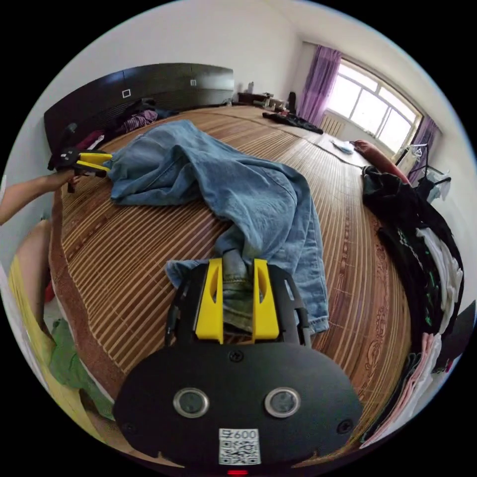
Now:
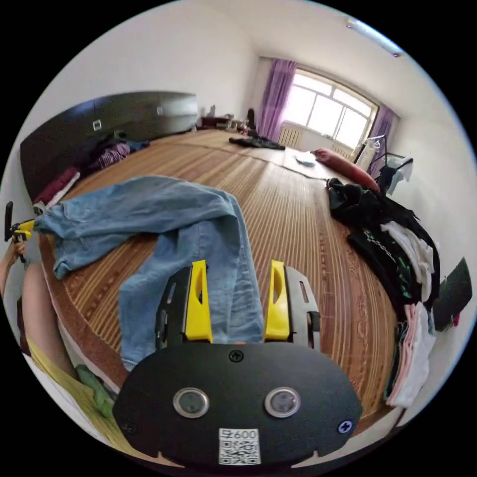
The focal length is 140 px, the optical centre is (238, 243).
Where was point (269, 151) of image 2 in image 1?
[304, 131]
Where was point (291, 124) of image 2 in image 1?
[333, 114]
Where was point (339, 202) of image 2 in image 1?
[373, 190]
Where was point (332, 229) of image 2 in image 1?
[362, 217]
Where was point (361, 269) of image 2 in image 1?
[389, 272]
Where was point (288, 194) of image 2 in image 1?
[316, 170]
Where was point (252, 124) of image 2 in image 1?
[292, 108]
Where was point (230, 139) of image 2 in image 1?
[264, 114]
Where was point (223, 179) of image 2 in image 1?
[244, 144]
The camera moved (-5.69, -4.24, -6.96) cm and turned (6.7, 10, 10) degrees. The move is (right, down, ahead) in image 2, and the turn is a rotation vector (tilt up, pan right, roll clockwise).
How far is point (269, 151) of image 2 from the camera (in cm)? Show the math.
In image 1: (304, 131)
Lens distortion: too large to triangulate
Depth ≈ 103.6 cm
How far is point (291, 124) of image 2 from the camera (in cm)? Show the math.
In image 1: (333, 114)
Lens distortion: too large to triangulate
Depth ≈ 284.4 cm
